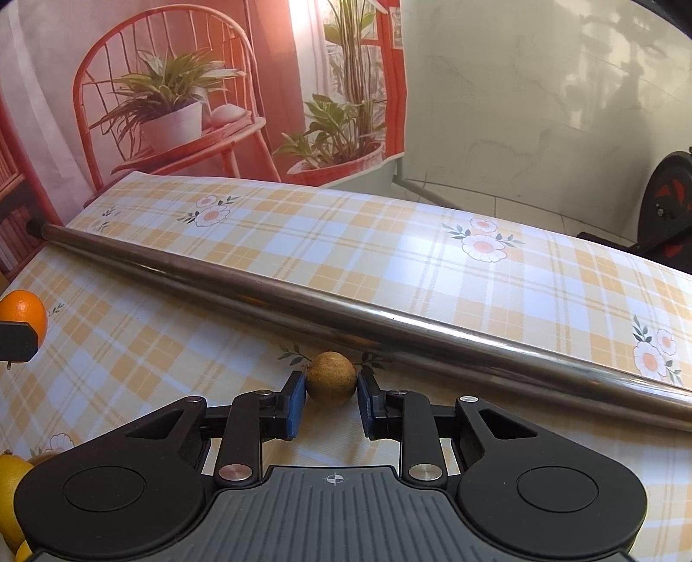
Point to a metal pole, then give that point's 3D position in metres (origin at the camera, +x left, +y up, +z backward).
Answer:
[346,319], at (-0.008, -0.009, -0.176)

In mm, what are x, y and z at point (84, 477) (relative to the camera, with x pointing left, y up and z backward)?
(49, -35, -42)

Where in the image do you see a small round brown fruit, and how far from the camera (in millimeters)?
(331, 377), 139 millimeters

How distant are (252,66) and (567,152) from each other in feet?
3.516

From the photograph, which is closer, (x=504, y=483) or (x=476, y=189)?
(x=504, y=483)

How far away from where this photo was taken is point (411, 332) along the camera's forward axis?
16.4 cm

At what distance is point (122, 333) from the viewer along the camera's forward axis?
0.722 ft

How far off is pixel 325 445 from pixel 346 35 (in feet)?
2.973

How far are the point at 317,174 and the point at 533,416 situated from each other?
84.9cm

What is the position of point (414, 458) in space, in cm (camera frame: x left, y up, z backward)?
(-1.7, -3.3, -6.2)

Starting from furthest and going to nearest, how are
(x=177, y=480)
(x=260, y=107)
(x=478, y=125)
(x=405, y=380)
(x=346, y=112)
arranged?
(x=478, y=125)
(x=346, y=112)
(x=260, y=107)
(x=405, y=380)
(x=177, y=480)

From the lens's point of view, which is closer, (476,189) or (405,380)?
(405,380)

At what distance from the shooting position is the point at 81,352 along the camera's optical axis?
0.211 meters

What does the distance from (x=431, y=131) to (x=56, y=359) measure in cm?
123.4

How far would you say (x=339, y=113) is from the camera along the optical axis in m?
0.783

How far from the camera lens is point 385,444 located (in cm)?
15.2

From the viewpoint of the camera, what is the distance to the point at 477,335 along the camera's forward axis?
6.09 inches

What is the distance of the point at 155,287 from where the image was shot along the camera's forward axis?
25.0 centimetres

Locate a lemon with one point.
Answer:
(8,488)

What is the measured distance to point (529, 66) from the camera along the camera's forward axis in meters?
0.698
